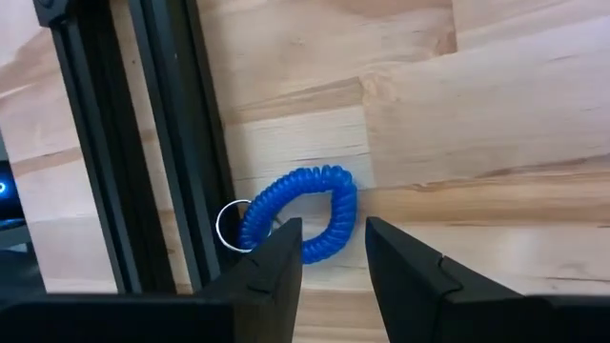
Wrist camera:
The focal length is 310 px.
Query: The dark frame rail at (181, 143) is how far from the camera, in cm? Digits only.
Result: 13.2
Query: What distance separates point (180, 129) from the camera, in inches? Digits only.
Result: 5.1
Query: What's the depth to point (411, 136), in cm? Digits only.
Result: 11.4
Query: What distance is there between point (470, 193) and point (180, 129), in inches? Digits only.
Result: 4.5
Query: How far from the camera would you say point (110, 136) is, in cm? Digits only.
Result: 15.3
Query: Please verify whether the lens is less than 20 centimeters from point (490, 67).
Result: Yes.
